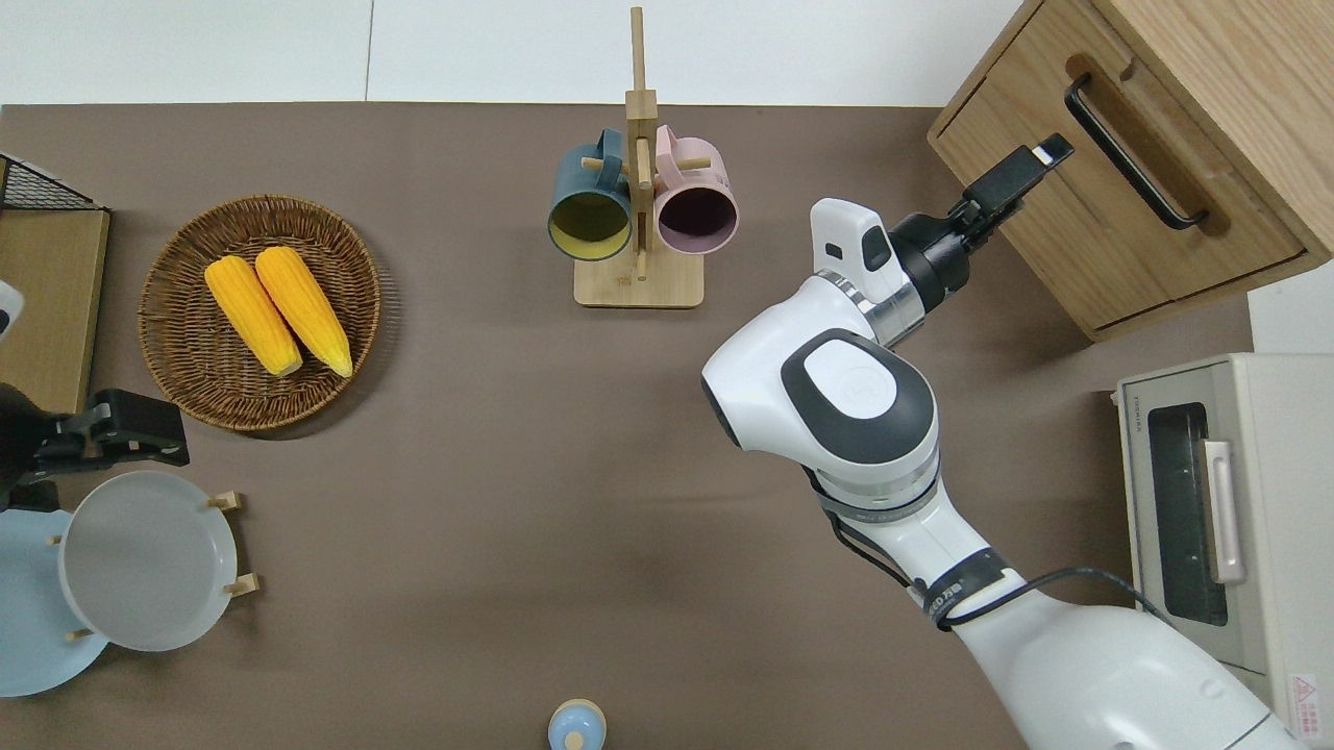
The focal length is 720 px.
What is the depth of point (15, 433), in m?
0.391
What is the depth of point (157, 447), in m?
0.480
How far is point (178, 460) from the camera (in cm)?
51.1
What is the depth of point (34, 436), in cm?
40.5
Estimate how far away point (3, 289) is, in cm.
35.8
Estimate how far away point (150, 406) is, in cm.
46.0
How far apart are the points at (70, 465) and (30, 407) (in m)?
0.047
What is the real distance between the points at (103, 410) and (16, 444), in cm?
4.4
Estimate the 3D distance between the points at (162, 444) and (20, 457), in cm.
7.8
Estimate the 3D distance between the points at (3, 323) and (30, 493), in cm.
19.6
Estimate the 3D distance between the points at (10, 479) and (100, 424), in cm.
4.8
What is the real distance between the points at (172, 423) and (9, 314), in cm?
13.0
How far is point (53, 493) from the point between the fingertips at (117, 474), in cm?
4.3
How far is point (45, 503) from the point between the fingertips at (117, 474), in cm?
4.4
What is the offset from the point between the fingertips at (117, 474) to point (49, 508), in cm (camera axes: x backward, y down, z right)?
1.5, 2.2, -3.6
